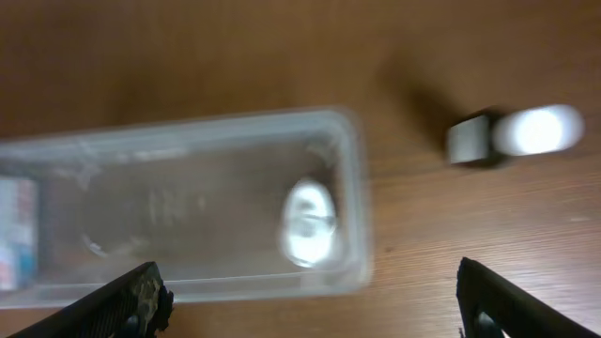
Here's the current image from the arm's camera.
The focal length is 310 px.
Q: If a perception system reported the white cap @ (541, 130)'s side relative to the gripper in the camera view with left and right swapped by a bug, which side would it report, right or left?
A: left
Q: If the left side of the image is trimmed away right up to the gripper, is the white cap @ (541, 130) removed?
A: no
